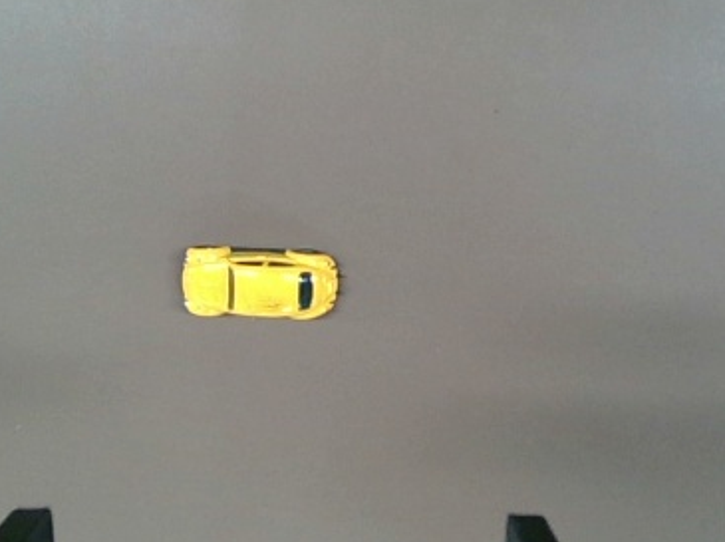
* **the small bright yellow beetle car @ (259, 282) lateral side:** left
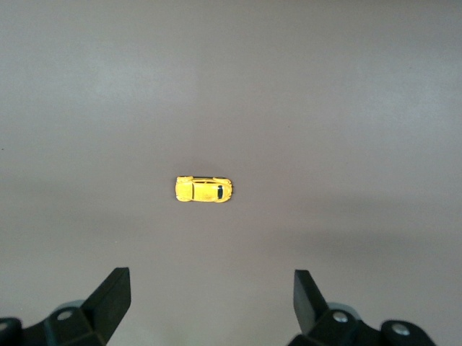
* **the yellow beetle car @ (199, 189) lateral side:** left
